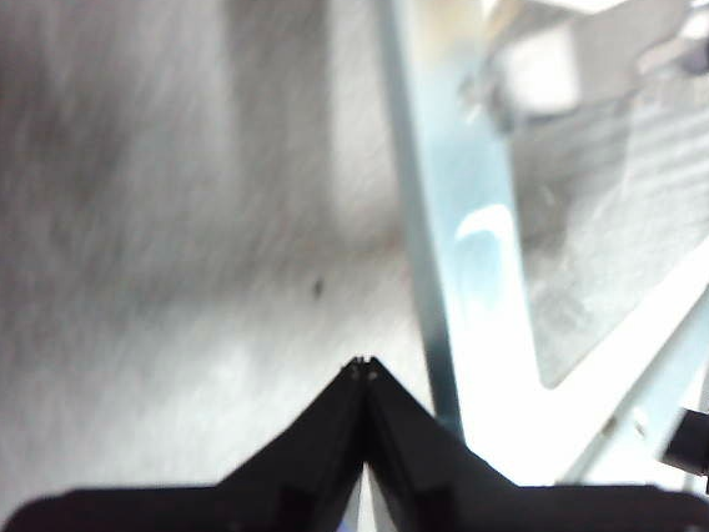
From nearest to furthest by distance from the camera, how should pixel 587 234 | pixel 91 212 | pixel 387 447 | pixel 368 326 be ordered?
pixel 387 447 → pixel 91 212 → pixel 368 326 → pixel 587 234

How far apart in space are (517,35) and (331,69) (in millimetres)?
99

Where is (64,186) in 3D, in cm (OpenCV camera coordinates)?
(-5.5, -1.5, 10.8)

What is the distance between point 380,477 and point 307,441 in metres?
0.02

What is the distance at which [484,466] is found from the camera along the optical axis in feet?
0.27

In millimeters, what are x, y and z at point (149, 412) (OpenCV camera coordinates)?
(-48, 34, 134)

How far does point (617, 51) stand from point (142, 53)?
0.25m

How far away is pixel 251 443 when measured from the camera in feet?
0.53

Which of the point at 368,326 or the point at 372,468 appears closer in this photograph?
the point at 372,468

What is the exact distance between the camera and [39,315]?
4.34 inches

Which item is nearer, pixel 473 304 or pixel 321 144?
pixel 321 144

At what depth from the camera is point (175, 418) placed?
141mm

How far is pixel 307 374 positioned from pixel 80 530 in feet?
0.40

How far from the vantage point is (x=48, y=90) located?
0.10 m

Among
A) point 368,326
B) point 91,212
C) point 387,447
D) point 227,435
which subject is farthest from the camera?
point 368,326

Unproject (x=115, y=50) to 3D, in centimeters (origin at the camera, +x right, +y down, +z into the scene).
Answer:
(-4.6, -4.2, 11.0)

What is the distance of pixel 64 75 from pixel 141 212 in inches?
1.18

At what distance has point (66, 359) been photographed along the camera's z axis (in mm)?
117

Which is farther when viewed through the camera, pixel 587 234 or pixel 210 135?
pixel 587 234

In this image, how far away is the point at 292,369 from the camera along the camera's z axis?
0.548 feet

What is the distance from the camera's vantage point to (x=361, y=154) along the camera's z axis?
17.2cm

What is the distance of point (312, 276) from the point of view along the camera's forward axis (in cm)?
16.5

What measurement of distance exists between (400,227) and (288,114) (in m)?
0.06
